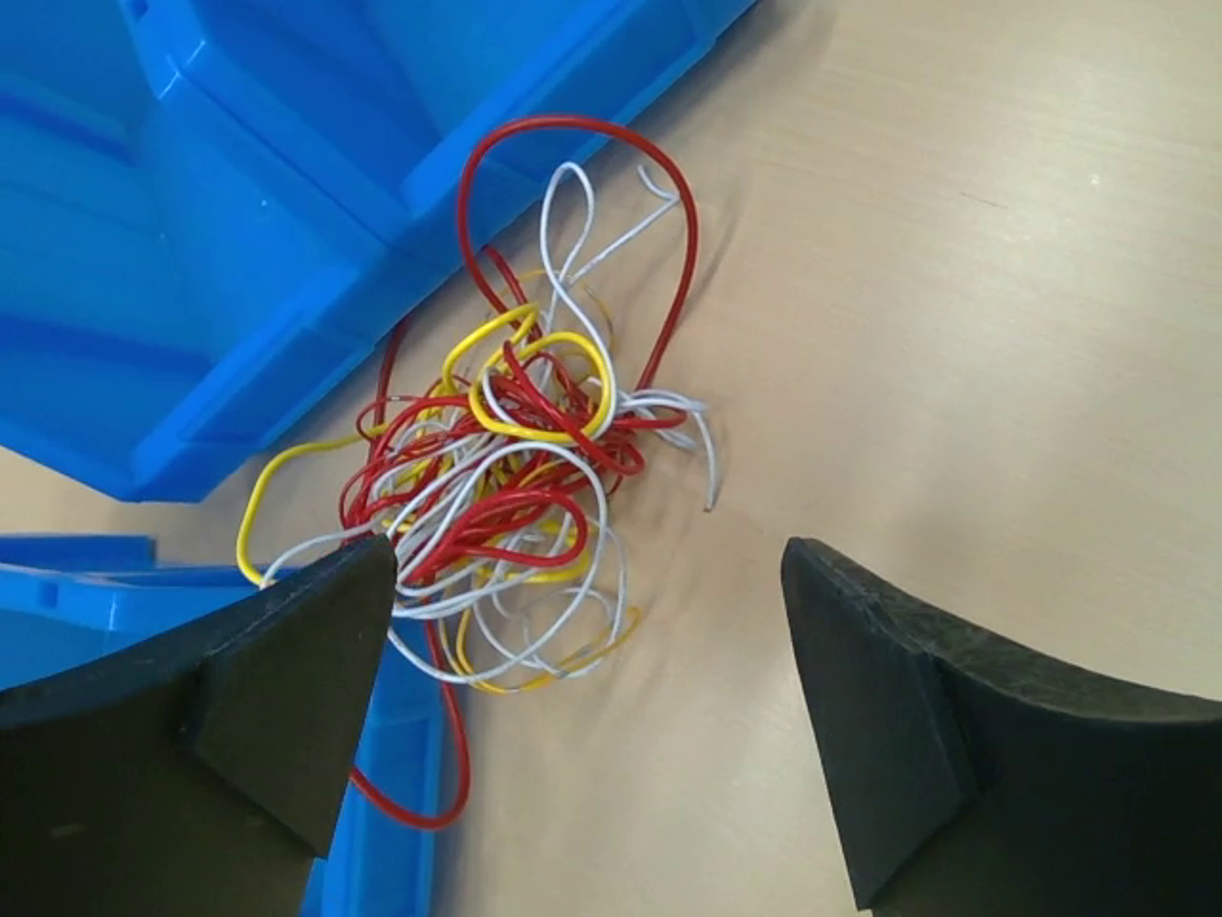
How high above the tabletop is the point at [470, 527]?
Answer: Its height is 45 mm.
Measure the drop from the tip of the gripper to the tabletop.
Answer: The tips are 90 mm up.
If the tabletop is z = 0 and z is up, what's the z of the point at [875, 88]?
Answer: It's 0 mm up.
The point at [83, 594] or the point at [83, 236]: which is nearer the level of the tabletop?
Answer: The point at [83, 236] is lower.
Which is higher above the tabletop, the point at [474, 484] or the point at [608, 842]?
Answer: It's the point at [474, 484].
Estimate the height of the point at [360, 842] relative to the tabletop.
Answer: Its height is 52 mm.
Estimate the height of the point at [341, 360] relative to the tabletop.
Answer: It's 28 mm up.
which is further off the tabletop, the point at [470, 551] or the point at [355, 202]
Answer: The point at [355, 202] is higher.
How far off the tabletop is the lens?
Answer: It's 222 mm up.
